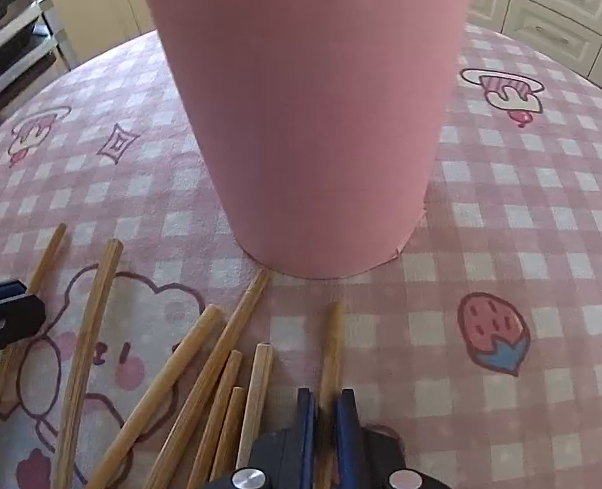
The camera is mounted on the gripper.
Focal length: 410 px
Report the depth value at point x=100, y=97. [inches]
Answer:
8.9 in.
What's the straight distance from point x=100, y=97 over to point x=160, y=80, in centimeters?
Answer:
4.2 cm.
